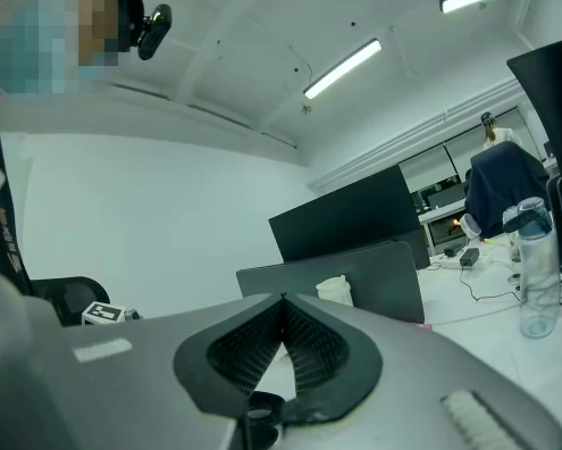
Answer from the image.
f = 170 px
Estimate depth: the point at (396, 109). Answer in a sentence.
From where the picture was taken, the point at (396, 109) is about 212.5 centimeters away.

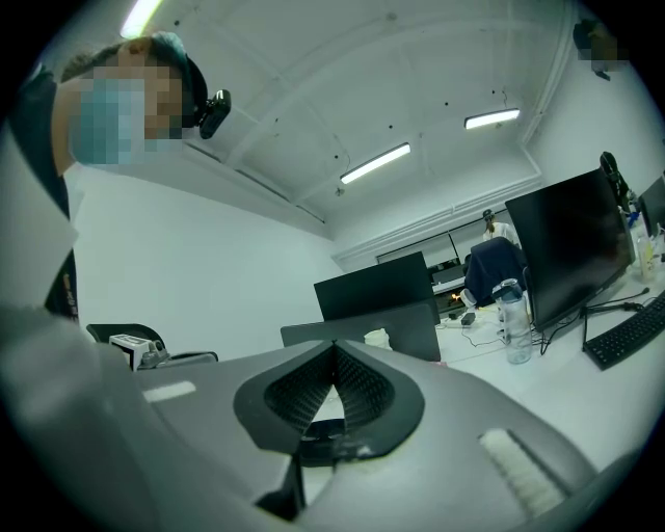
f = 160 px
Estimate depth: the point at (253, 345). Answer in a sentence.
From where the picture was taken, the point at (253, 345) is about 139.0 centimeters away.

